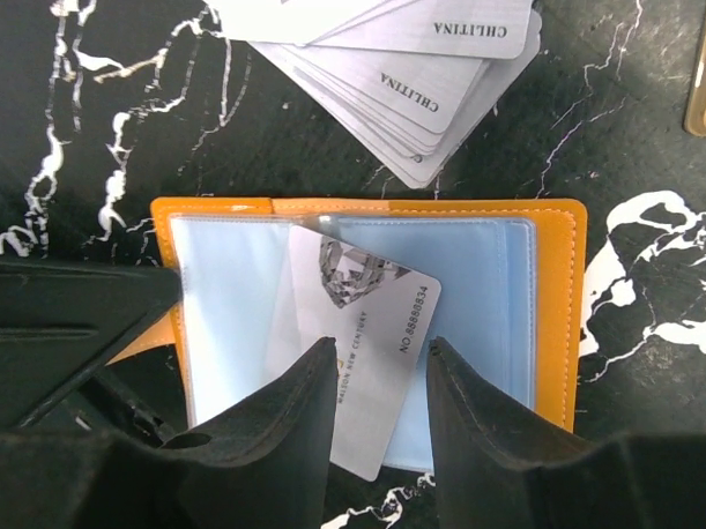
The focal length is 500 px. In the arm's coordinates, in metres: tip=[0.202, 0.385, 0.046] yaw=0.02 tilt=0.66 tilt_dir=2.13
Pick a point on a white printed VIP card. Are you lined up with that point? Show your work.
White printed VIP card: pixel (363, 297)
Going straight down, the gripper lands at: (401, 323)
Gap right in the picture ≈ -0.014 m
Gap up in the picture ≈ 0.007 m
Picture right, in the arm's axes = (cos(yaw), sin(yaw)) = (cos(0.02), sin(0.02)) = (1.000, 0.020)
Picture up, in the arm's axes = (-sin(yaw), cos(yaw)) = (-0.020, 1.000)
Move = gap right * picture right + gap up * picture up = -0.014 * (1.000, 0.020) + 0.007 * (-0.020, 1.000) = (-0.014, 0.007) m
New position = tip + move = (0.202, 0.385) + (-0.014, 0.007) = (0.188, 0.392) m
Distance to move = sqrt((-0.014)^2 + 0.007^2) = 0.016 m
Lined up (within 0.02 m)? 0.016 < 0.02, so yes
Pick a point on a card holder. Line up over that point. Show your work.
Card holder: pixel (499, 247)
Going straight down, the gripper lands at: (401, 323)
Gap right in the picture ≈ 0.029 m
Gap up in the picture ≈ 0.027 m
Picture right, in the arm's axes = (cos(yaw), sin(yaw)) = (cos(0.02), sin(0.02)) = (1.000, 0.020)
Picture up, in the arm's axes = (-sin(yaw), cos(yaw)) = (-0.020, 1.000)
Move = gap right * picture right + gap up * picture up = 0.029 * (1.000, 0.020) + 0.027 * (-0.020, 1.000) = (0.028, 0.028) m
New position = tip + move = (0.202, 0.385) + (0.028, 0.028) = (0.230, 0.413) m
Distance to move = sqrt(0.028^2 + 0.028^2) = 0.040 m
Lined up before the move (within 0.02 m)? 0.040 >= 0.02, so no
